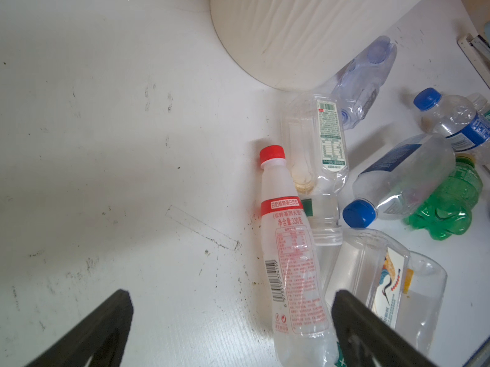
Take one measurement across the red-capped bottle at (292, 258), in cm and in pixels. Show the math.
True size ~ 5.0 cm
Edge pixels: (264, 262), (316, 255)
Apparent size = sqrt((316 - 264)**2 + (262 - 255)**2) = 52 px
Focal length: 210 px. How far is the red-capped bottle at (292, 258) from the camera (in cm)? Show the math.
Depth = focal length * true size / apparent size = 210 * 5.0 / 52 = 20.2 cm
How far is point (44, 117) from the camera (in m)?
0.204
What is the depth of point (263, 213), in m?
0.223
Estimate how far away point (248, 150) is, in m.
0.260
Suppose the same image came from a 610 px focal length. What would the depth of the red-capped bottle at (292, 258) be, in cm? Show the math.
Depth = focal length * true size / apparent size = 610 * 5.0 / 52 = 58.7 cm
